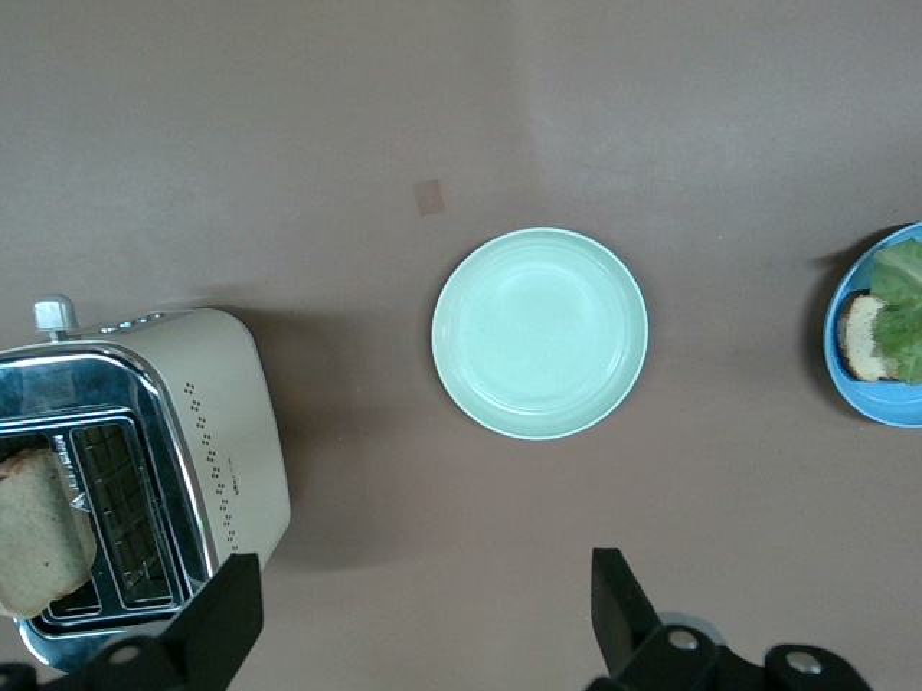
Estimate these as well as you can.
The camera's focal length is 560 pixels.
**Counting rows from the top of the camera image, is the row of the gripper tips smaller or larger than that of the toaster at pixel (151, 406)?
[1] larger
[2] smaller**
1

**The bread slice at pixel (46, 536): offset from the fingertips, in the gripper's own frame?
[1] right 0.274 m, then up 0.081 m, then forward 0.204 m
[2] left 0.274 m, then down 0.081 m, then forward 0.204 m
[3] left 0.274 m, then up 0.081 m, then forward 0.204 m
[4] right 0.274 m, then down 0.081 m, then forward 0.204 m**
2

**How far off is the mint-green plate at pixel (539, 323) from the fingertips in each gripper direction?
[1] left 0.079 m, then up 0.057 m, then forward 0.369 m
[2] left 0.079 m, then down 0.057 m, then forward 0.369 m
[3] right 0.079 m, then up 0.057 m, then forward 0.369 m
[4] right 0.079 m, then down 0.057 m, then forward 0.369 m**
3

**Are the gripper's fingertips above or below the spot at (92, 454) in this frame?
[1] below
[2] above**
1

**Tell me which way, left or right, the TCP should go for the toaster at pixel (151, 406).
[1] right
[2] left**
2

